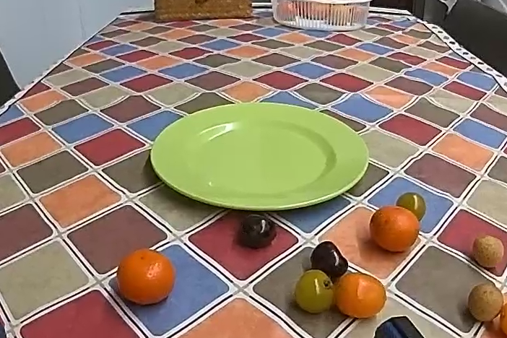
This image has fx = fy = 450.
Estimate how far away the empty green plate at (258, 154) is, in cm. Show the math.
Actual size ≈ 22.2 cm
Opposite edges: (148, 157), (369, 157)
Size in pixels = 369 − 148 = 221 px
Depth = focal length × actual size / size in pixels = 450 × 22.2 / 221 = 45.2 cm
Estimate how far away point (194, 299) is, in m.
0.31
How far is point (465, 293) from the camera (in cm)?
28.2
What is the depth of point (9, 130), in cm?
58.7
